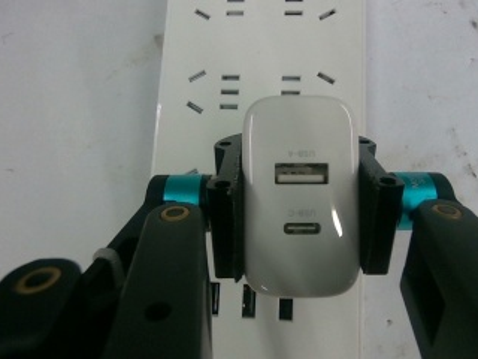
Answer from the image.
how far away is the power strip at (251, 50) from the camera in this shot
13.7 cm, roughly.
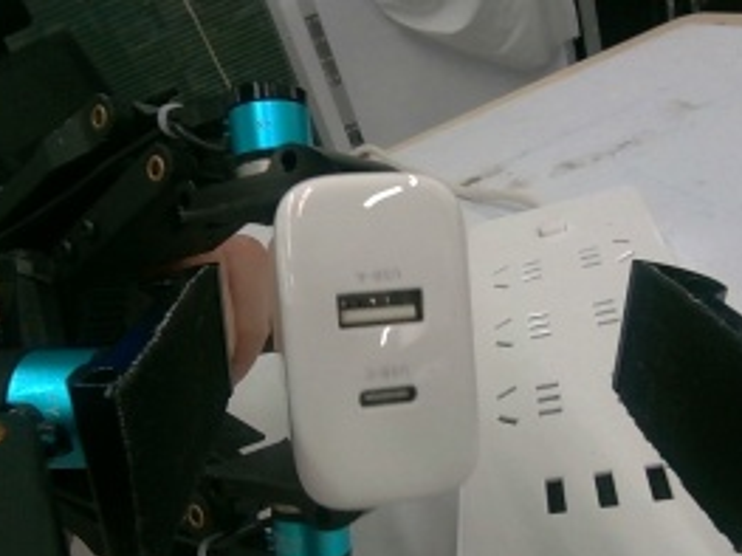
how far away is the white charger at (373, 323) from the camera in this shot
8.7 cm, roughly.
